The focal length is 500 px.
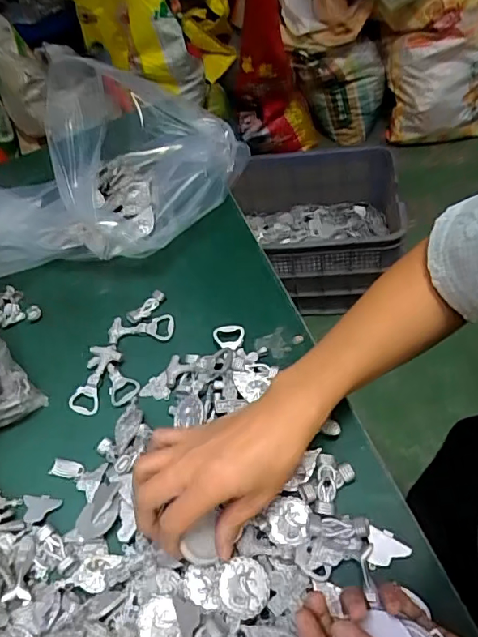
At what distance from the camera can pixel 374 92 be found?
5.810 feet

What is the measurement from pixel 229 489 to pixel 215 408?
118 millimetres

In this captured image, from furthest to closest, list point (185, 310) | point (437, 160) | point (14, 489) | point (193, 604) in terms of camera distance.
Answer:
point (437, 160) > point (185, 310) > point (14, 489) > point (193, 604)

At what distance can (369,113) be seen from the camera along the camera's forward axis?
5.978ft

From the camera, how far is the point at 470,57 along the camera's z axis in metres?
1.553

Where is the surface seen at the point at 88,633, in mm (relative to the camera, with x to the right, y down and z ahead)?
(-100, 209, 331)

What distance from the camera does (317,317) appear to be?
1391 millimetres

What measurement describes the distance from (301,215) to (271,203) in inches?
3.83

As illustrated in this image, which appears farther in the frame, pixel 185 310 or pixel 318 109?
pixel 318 109

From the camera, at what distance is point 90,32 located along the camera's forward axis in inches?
56.31

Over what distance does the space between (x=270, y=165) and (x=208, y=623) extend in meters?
1.201

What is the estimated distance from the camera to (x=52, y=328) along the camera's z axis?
0.540 m

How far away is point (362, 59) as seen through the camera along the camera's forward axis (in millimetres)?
1683

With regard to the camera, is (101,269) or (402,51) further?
(402,51)

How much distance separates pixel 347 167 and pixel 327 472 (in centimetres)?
114.7

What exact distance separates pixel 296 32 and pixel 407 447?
1378mm

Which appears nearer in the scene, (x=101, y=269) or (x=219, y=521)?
(x=219, y=521)

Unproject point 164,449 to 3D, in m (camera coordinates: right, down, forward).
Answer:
(-0.053, 0.092, 0.352)

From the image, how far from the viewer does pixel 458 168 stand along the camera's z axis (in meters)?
1.635

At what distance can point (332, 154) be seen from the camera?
1351mm

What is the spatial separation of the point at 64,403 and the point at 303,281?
884mm

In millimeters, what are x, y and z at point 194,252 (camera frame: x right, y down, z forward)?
(-48, -72, 545)

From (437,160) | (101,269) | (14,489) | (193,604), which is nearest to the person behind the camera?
(193,604)
